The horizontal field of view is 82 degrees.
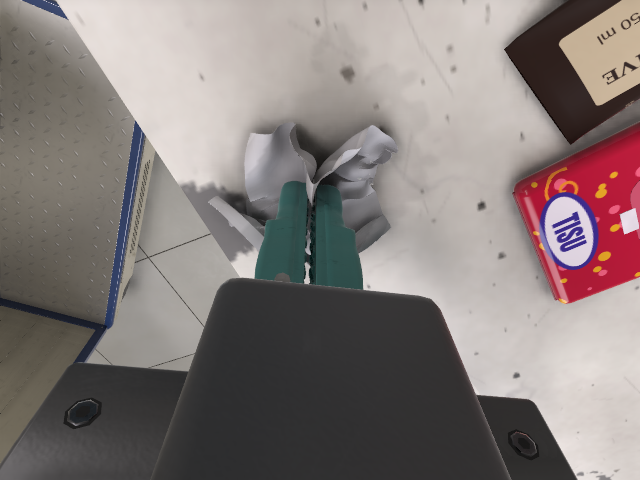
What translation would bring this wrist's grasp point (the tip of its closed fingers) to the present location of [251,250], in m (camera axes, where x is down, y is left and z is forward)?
(0.023, 0.030, 0.017)

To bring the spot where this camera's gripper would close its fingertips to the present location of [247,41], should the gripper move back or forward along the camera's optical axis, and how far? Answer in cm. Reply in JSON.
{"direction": "back", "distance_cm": 3.2}

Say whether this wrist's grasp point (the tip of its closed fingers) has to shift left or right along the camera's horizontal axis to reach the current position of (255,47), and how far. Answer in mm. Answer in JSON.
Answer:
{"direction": "left", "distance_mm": 19}

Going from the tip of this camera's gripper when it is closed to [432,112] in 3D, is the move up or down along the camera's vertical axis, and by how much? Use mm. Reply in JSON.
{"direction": "up", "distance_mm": 34}

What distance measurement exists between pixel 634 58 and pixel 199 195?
0.174 meters

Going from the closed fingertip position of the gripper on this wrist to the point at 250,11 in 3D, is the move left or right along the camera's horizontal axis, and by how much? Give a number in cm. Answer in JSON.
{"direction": "left", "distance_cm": 2.0}

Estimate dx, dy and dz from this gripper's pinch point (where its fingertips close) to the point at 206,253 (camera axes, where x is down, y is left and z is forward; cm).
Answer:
(5.8, 33.0, 92.1)

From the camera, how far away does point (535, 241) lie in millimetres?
174

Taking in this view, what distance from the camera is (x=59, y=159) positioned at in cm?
76.7

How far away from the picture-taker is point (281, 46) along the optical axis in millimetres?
137

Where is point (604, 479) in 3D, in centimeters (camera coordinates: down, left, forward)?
(20.1, -23.9, 31.0)

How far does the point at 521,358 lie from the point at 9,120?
939 millimetres

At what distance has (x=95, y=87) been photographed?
694 mm

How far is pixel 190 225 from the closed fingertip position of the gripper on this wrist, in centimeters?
94.2

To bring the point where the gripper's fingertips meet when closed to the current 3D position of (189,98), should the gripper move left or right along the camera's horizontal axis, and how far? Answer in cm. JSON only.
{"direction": "left", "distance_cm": 4.7}

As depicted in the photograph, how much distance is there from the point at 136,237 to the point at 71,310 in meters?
0.274

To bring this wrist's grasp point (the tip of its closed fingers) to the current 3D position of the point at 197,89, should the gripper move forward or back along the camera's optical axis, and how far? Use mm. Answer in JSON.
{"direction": "back", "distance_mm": 23}

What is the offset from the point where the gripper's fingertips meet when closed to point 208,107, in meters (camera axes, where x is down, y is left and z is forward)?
(-0.035, 0.040, -0.020)

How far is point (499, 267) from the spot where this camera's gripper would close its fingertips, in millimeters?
106

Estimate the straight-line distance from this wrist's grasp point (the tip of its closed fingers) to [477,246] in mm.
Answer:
88
